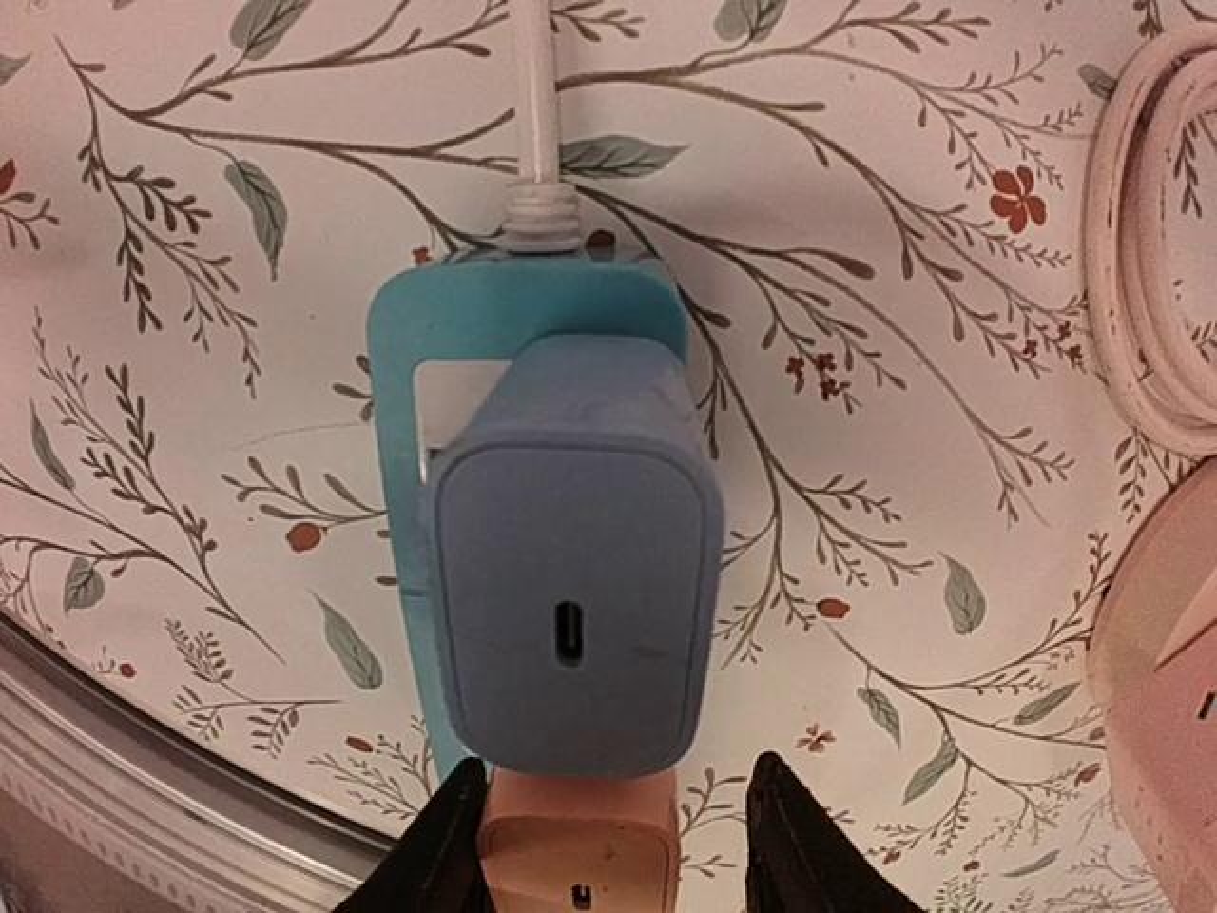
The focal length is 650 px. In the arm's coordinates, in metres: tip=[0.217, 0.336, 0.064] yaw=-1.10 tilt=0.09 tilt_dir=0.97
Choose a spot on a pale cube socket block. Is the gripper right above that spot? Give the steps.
Pale cube socket block: at (563, 845)
Spot straight below the gripper: (619, 787)
Offset right in the image ≈ -0.007 m
Offset up in the image ≈ 0.011 m, ignoring height (the point only appears below the landing spot because of the viewpoint)
Image right, in the arm's axes = (cos(yaw), sin(yaw)) = (cos(-1.10), sin(-1.10)) = (0.454, -0.891)
Image up, in the arm's axes = (-sin(yaw), cos(yaw)) = (0.891, 0.454)
Move = offset right * image right + offset up * image up = -0.007 * (0.454, -0.891) + 0.011 * (0.891, 0.454) = (0.007, 0.011) m
Goal = tip + move = (0.217, 0.336) + (0.007, 0.011) = (0.224, 0.347) m
Distance to move = sqrt(0.007^2 + 0.011^2) = 0.013 m
Lined up (within 0.02 m)? 0.013 < 0.02, so yes
